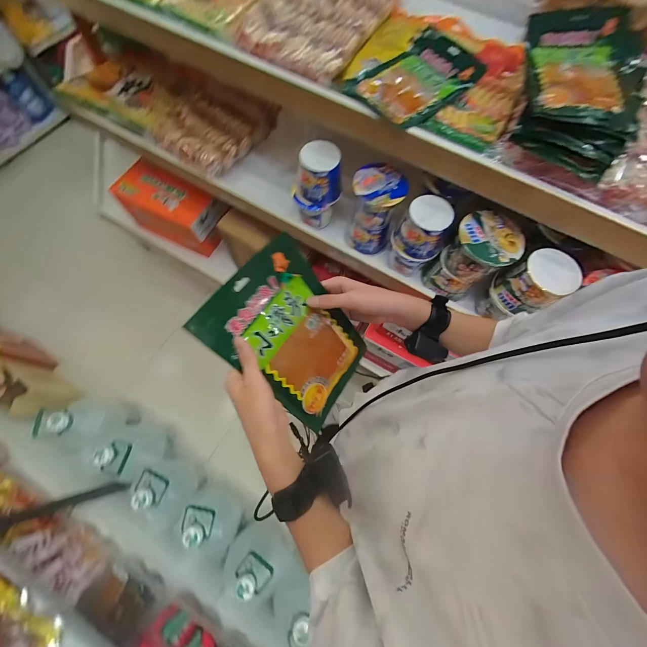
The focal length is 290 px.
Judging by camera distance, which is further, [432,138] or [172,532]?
[172,532]

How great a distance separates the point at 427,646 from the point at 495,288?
0.718 metres

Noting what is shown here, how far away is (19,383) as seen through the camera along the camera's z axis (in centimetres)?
121.0

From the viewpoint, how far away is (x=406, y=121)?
58.3cm

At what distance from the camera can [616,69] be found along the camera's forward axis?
0.542m

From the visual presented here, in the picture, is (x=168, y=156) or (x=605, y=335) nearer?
(x=605, y=335)

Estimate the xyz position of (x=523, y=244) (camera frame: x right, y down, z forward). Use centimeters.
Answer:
(44.1, -17.5, 62.9)

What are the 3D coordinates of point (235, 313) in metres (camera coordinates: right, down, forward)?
(-0.116, -0.013, 0.375)

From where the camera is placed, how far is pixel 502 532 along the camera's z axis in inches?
6.49

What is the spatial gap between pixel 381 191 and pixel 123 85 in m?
1.106

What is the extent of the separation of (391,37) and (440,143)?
0.307 meters

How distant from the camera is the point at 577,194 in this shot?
53.8cm

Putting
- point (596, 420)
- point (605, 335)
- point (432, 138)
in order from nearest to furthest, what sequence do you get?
point (596, 420) < point (605, 335) < point (432, 138)

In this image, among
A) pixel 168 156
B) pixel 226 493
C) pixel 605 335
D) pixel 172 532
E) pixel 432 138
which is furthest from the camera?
pixel 226 493

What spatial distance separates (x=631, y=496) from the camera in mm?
132

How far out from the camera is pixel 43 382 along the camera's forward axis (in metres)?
1.379

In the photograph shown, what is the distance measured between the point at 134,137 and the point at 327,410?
3.649 feet

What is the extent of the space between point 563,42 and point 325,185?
0.530m

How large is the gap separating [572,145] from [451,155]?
0.659 feet

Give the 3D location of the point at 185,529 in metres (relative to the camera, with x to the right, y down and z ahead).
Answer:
(-0.466, 0.695, 0.963)

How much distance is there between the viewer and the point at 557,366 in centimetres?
21.9

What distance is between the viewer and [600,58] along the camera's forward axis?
21.71 inches

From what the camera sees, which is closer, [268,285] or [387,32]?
[268,285]
